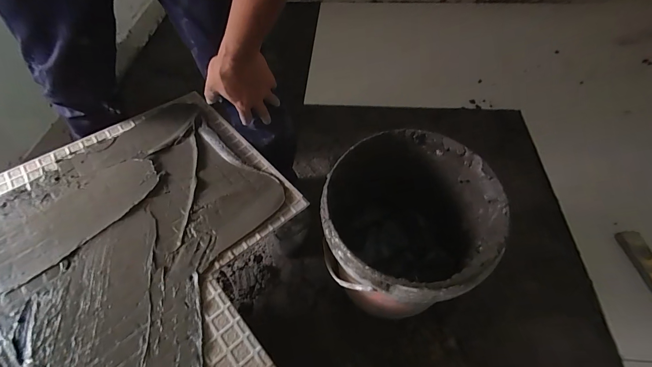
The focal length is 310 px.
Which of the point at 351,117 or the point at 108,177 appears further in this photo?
the point at 351,117

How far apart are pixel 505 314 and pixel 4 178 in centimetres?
111.7

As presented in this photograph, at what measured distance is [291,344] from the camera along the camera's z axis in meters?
0.713

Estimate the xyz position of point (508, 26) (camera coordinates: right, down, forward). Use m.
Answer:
(0.880, -0.755, 1.480)

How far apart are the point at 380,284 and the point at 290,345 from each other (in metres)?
0.368

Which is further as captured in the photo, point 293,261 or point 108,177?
point 293,261

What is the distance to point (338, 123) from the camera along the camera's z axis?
3.554ft

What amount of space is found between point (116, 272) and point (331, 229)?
366mm

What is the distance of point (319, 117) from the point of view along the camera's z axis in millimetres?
1113

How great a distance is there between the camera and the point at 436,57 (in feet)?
5.541

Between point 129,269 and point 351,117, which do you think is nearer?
point 129,269

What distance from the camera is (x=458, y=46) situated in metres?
1.621

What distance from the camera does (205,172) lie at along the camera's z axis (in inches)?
25.45

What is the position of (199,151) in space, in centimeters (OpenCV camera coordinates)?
(-27.7, -7.1, 67.5)

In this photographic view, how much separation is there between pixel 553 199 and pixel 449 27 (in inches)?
45.53

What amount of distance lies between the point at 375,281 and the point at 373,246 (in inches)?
15.88

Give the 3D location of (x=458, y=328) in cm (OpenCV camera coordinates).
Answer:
(31.2, 34.0, 72.3)

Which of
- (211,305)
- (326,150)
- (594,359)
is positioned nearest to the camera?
(211,305)

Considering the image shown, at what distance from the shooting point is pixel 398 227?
0.827 m

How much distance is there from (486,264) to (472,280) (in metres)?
0.032

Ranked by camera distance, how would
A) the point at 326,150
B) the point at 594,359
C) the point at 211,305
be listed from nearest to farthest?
the point at 211,305, the point at 594,359, the point at 326,150

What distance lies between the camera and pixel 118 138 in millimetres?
696

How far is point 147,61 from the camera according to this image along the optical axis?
1434 millimetres
